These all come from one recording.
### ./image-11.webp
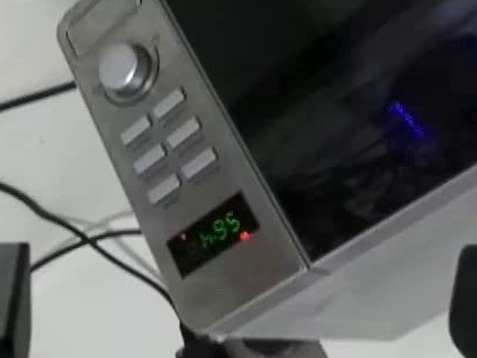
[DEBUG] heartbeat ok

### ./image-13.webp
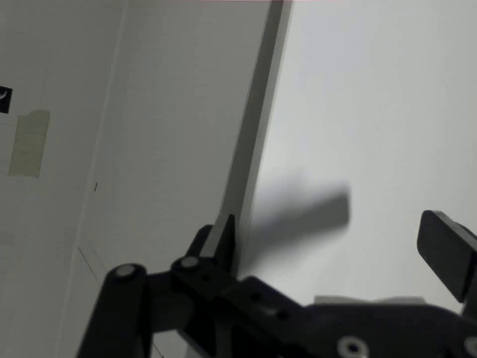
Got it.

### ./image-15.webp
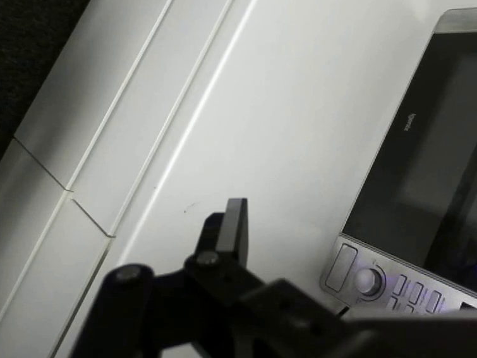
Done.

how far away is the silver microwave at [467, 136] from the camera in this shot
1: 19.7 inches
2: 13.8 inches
1: 19.7 inches
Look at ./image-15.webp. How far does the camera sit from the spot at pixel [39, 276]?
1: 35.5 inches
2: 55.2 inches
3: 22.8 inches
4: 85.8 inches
3: 22.8 inches
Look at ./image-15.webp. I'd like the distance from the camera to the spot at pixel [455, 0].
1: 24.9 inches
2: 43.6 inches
1: 24.9 inches
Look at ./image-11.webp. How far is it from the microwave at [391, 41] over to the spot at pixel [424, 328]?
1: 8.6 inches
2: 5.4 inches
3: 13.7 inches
3: 13.7 inches
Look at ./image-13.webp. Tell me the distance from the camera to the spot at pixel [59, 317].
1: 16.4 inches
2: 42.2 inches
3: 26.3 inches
1: 16.4 inches
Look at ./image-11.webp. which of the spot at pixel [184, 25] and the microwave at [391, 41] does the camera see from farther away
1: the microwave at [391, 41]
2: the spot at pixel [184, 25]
2: the spot at pixel [184, 25]
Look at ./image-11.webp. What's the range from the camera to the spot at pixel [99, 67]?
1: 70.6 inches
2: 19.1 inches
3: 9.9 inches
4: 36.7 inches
2: 19.1 inches
